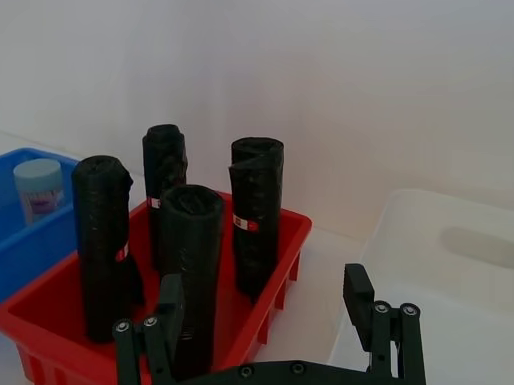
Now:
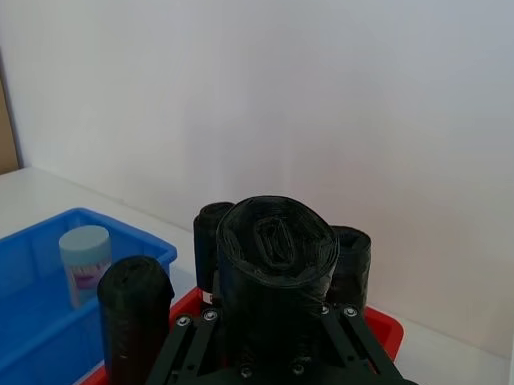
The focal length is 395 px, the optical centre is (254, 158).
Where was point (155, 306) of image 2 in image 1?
[119, 188]
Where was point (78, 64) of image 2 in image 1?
[12, 13]
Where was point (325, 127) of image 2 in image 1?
[251, 70]
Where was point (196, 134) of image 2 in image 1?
[136, 80]
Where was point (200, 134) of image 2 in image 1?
[140, 80]
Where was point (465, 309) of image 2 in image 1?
[360, 214]
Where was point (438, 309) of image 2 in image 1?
[340, 217]
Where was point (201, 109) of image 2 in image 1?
[140, 57]
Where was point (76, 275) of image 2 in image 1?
[31, 200]
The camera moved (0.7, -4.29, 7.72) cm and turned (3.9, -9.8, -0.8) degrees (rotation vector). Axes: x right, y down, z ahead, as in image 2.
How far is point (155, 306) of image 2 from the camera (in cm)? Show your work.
In image 1: (119, 188)
Lens distortion: small
With the camera's turn undone = (119, 188) rotated by (-3.9, 9.8, 0.8) degrees = (190, 212)
Disparity in y = 212 - 306 = -94 px
Pixels from centre = 212 - 158 = 54 px
Depth = (focal length * move down - pixels from centre * move ahead) / disparity = (395 * (-4.29) - 54 * 7.72) / (-94) = (-1694.55 - 416.88) / (-94) = -2111.43 / (-94) = 22.5 cm
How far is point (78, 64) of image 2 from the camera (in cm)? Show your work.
In image 1: (12, 13)
Lens distortion: small
With the camera's turn undone = (12, 13) rotated by (-3.9, 9.8, 0.8) degrees = (102, 51)
Disparity in x = 102 - 78 = 24 px
Pixels from centre = 102 - 254 = -152 px
Depth = (focal length * move right - pixels from centre * move ahead) / disparity = (395 * 0.7 - (-152) * 7.72) / 24 = (276.5 - (-1173.44)) / 24 = 1449.94 / 24 = 60.4 cm
